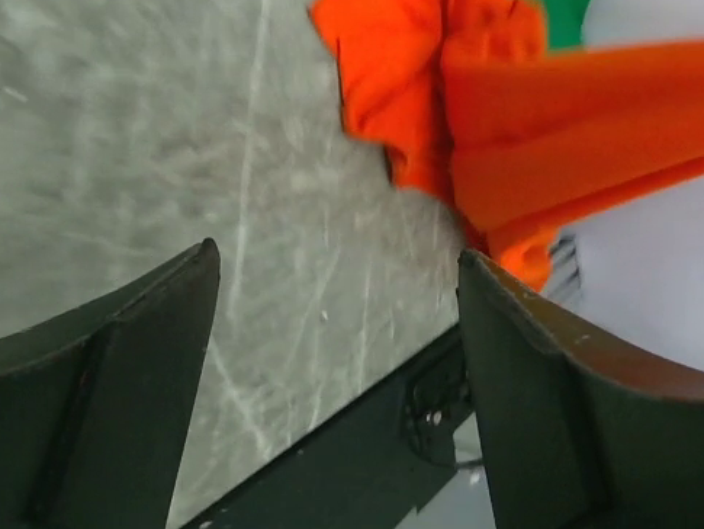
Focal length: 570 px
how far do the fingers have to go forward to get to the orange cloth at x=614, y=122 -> The orange cloth: 6.3 in.
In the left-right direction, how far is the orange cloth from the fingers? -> For the orange cloth: 6.0 in to the right.
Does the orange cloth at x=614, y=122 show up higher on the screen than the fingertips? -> Yes.
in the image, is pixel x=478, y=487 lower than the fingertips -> Yes.
